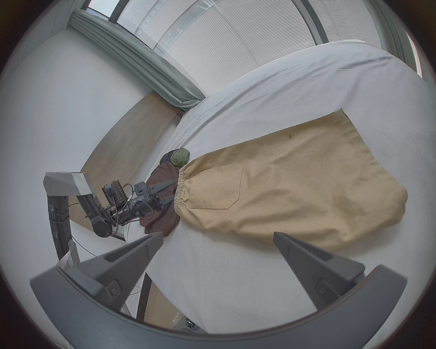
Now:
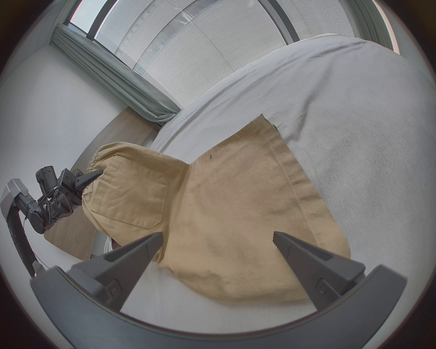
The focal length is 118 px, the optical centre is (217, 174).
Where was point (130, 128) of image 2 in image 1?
[155, 112]
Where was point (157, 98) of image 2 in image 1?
[183, 83]
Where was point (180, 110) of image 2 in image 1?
[204, 97]
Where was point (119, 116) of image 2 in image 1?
[143, 99]
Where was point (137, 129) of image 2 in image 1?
[161, 113]
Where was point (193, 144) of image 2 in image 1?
[231, 133]
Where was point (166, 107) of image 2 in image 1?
[191, 94]
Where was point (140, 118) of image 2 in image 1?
[164, 102]
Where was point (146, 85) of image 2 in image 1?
[172, 70]
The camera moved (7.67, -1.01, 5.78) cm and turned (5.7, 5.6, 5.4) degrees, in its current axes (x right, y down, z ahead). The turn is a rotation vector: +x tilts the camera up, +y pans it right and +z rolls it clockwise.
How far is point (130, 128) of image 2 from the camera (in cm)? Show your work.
Match in image 1: (155, 112)
Lens distortion: too large to triangulate
Depth ≈ 98.2 cm
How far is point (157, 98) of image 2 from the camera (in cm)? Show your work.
Match in image 1: (183, 83)
Lens distortion: too large to triangulate
Depth ≈ 100.3 cm
